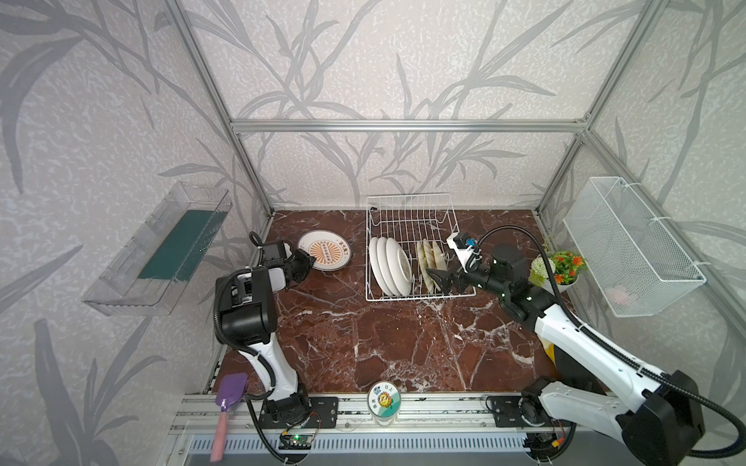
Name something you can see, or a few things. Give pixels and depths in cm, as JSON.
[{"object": "aluminium front rail", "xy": [187, 410], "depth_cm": 76.5}, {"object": "purple pink brush", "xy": [233, 385], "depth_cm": 79.9}]
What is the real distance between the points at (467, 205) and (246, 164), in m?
0.92
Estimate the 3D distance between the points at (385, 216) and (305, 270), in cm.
40.1
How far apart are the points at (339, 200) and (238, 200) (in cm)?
38.9
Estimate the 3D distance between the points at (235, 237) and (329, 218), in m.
0.36
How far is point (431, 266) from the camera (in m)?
0.87
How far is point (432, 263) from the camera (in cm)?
87.9
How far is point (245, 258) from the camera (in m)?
1.10
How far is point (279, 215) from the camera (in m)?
1.22
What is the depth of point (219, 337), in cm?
50.2
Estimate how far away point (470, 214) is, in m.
1.23
